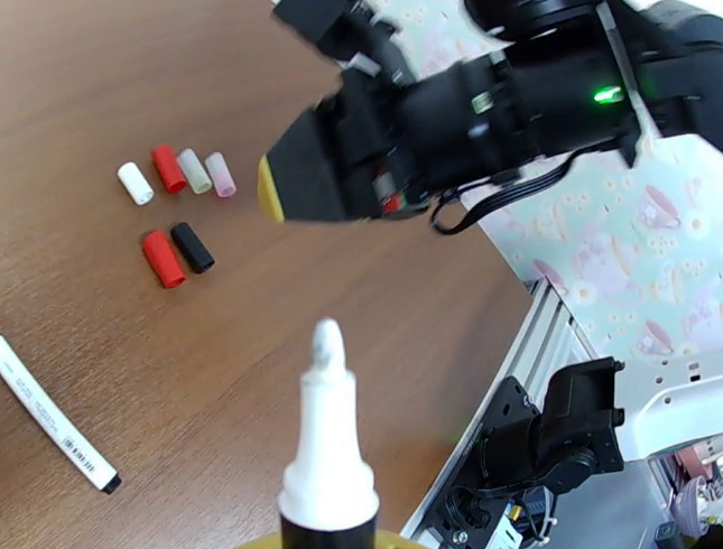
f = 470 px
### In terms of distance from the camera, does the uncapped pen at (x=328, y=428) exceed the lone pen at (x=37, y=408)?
No.

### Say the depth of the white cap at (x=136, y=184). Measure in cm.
31.0

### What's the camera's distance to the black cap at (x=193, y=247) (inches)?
12.4

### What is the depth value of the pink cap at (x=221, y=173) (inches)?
14.3

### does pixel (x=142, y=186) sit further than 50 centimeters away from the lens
No.

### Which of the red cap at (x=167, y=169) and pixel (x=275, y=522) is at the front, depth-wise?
pixel (x=275, y=522)

